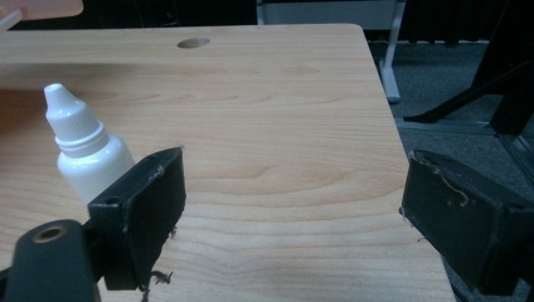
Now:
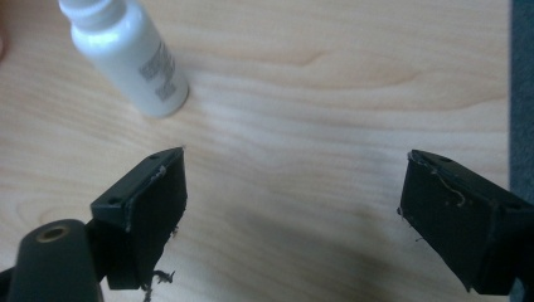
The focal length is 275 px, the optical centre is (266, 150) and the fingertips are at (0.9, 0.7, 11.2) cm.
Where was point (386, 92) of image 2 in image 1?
[324, 190]
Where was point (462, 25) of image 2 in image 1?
[369, 139]
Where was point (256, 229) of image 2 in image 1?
out of view
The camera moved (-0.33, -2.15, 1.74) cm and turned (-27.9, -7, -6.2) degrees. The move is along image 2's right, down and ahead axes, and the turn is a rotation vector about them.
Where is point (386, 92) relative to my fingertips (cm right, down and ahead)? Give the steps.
Same point in image 1: (324, 190)
Lens distortion: small
Without the rotation = (324, 190) rotated by (27.9, 7, 6.2) degrees = (367, 60)
Parallax in y = 60 − 92 = -32 px
Pixels from centre = 60 − 150 = -90 px
Depth = (focal length × move down − pixels from centre × move ahead) ÷ parallax = (275 × (-2.15) − (-90) × 1.74) ÷ (-32) = (-591.25 − (-156.6)) ÷ (-32) = -434.65 ÷ (-32) = 13.6 cm
Right of the camera = (x − centre x) × depth ÷ focal length = (386 − 266) × 13.6 ÷ 275 = 5.9 cm
Down from the camera = (y − centre y) × depth ÷ focal length = (92 − 150) × 13.6 ÷ 275 = -2.9 cm
From the fingertips = (right, down, depth) − fingertips = (5.9, -2.9, 13.6) − (0.9, 0.7, 11.2) = (5.0, -3.6, 2.4) cm
Would the fingertips close on that exact spot? no
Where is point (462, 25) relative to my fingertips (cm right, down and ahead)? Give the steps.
Same point in image 1: (369, 139)
Lens distortion: small
Without the rotation = (369, 139) rotated by (27.9, 7, 6.2) degrees = (438, 1)
Parallax in x = 438 − 462 = -24 px
Pixels from centre = 438 − 266 = 172 px
Depth = (focal length × move right − pixels from centre × move ahead) ÷ parallax = (275 × (-0.33) − 172 × 1.74) ÷ (-24) = (-90.75 − 299.28) ÷ (-24) = -390.03 ÷ (-24) = 16.3 cm
Right of the camera ≈ 11.8 cm
Down from the camera ≈ -7.5 cm
From the fingertips = (right, down, depth) − fingertips = (11.8, -7.5, 16.3) − (0.9, 0.7, 11.2) = (10.9, -8.2, 5.1) cm
Would the fingertips close on that exact spot? no
